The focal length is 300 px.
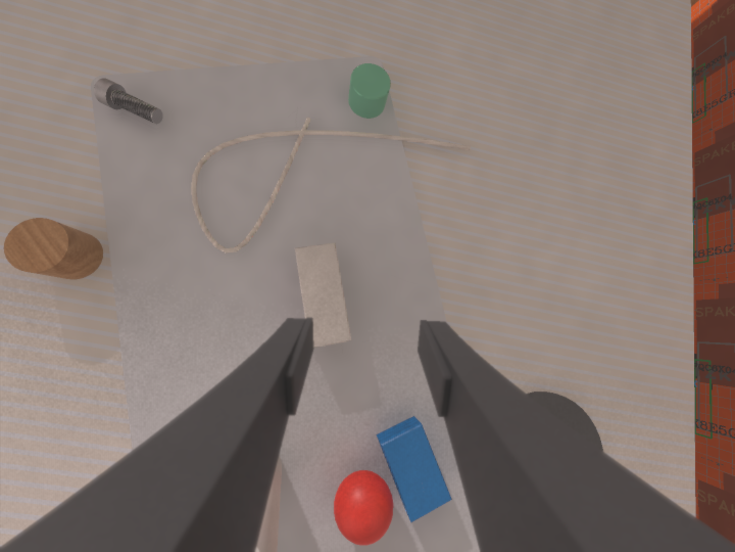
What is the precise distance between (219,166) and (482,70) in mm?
266

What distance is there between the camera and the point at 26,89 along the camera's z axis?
0.235 meters

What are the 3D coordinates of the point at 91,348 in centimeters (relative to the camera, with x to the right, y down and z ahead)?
(-19.6, 5.1, 21.4)

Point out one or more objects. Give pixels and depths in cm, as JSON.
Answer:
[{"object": "block", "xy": [323, 293], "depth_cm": 21.4}, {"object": "ball", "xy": [363, 507], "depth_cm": 18.6}, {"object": "bolt", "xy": [125, 101], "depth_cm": 22.7}, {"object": "cylinder", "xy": [369, 90], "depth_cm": 24.7}]

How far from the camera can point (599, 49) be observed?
32.5 centimetres

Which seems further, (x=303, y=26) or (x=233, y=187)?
(x=303, y=26)

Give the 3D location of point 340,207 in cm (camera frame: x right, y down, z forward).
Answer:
(-2.3, -5.8, 25.4)

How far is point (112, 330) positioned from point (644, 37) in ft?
1.944

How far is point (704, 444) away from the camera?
1.265ft

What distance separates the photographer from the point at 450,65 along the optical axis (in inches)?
11.59

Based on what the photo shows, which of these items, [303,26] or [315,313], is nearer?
[315,313]

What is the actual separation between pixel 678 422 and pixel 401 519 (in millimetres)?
262

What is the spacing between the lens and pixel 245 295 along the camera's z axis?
0.232 metres

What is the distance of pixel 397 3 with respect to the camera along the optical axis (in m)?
0.297

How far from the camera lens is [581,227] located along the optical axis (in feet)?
0.943

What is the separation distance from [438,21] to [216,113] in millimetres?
234

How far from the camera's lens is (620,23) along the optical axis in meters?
0.336

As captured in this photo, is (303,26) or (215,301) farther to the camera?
(303,26)
